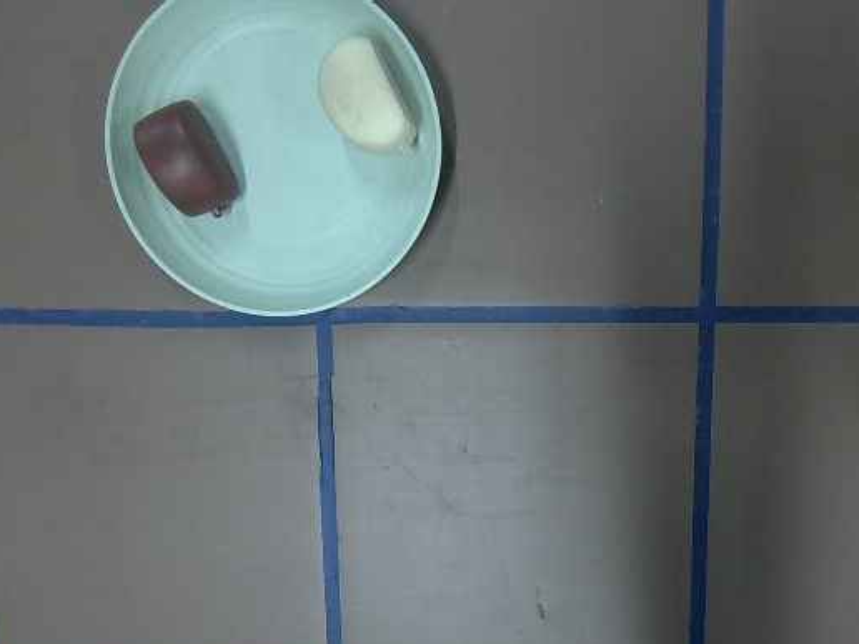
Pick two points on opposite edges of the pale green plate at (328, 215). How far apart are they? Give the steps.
Physical size: about 19.7 cm
Edge pixels: (107, 158), (440, 158)
Size in pixels = 440 - 107 = 333 px
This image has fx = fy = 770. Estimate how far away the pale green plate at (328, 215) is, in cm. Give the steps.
Distance from the camera = focal length * physical size / size in pixels = 770 * 19.7 / 333 = 45.6 cm
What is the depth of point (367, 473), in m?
0.499
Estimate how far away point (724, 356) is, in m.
0.481
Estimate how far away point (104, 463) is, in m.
0.504
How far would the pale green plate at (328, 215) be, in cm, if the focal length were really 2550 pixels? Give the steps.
Distance from the camera = focal length * physical size / size in pixels = 2550 * 19.7 / 333 = 150.9 cm
